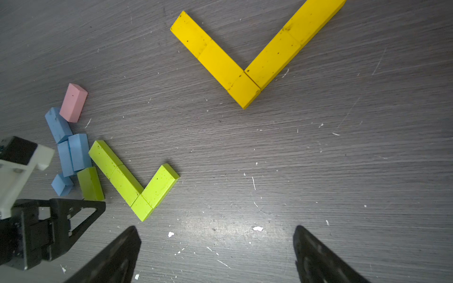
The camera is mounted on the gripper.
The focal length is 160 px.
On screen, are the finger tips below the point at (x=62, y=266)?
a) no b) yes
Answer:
a
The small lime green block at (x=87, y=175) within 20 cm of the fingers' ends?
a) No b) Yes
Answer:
a
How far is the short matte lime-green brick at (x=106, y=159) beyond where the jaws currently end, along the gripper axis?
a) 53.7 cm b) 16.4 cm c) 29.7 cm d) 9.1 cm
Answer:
b
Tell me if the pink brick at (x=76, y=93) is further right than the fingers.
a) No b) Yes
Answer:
a
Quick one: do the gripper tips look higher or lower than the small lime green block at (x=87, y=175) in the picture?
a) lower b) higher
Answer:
a
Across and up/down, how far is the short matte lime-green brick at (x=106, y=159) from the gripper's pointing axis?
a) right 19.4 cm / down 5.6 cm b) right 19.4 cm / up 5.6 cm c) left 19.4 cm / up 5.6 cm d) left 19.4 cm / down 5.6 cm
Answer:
d
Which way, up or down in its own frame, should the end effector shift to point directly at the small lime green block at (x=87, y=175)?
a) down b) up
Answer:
a
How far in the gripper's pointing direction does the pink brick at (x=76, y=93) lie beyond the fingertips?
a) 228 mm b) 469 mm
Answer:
a
